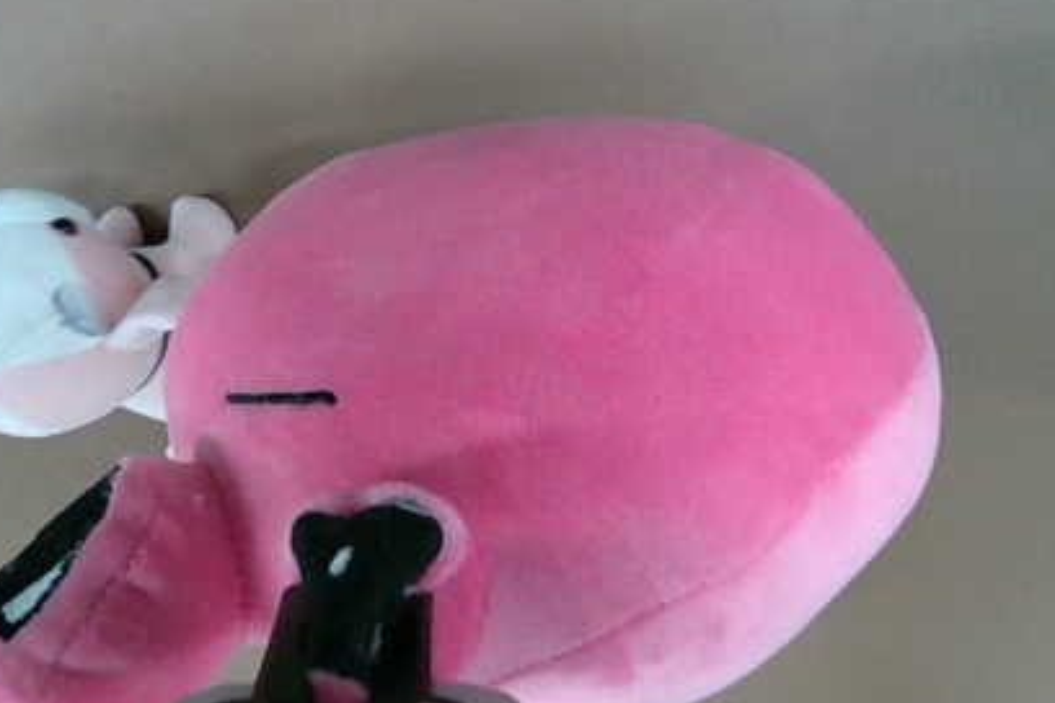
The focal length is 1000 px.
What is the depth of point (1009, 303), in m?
0.467
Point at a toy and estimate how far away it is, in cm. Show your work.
Location: (45, 316)
Edge pixels: (55, 432), (65, 200)
Size in pixels = √((65 - 55)² + (432 - 200)²) = 232 px
Physical size ≈ 10.5 cm
Distance from the camera = focal length × physical size / size in pixels = 1000 × 10.5 / 232 = 45.3 cm
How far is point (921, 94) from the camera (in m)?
0.449
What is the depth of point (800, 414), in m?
0.184
